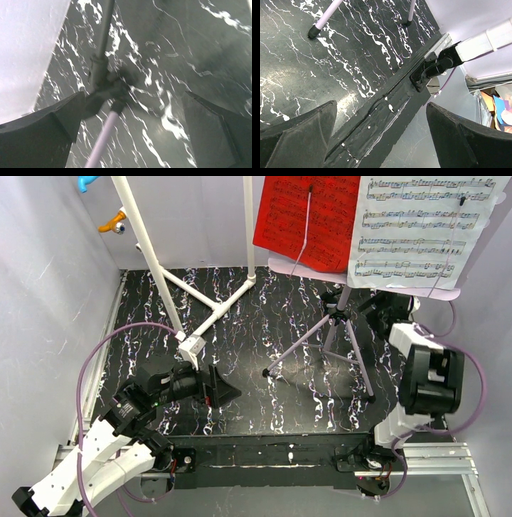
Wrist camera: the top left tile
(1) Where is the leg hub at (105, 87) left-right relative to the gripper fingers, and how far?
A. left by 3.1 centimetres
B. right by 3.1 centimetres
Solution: A. left by 3.1 centimetres
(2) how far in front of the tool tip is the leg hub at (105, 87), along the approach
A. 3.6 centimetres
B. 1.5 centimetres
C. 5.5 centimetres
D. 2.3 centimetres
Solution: C. 5.5 centimetres
